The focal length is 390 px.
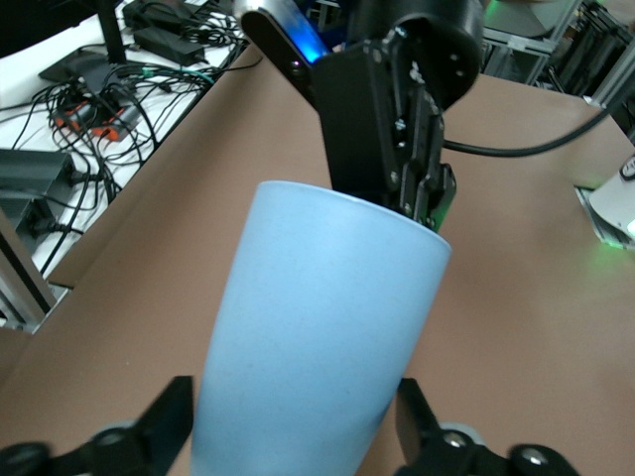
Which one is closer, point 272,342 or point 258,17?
point 272,342

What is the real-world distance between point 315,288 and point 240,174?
659mm

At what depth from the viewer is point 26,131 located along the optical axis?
0.723 meters

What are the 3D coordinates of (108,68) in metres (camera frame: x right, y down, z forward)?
(-0.470, -0.385, 0.845)

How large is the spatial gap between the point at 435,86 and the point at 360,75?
0.278 ft

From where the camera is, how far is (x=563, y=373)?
55.4 centimetres

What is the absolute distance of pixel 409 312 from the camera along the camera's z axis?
13.5cm

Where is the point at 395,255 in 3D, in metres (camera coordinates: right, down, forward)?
(0.025, 0.004, 0.128)

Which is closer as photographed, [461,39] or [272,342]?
[272,342]

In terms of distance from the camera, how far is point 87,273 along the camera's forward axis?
0.541 meters

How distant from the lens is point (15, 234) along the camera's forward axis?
1.329 ft

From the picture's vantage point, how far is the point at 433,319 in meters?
0.585

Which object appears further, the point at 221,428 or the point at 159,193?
the point at 159,193

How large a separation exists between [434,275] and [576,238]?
80.3 centimetres

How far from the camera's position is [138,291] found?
0.536 metres

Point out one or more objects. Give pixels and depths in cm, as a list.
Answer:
- cup [317,337]: 12.5 cm

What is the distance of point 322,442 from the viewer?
5.12 inches

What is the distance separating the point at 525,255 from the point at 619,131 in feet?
2.669
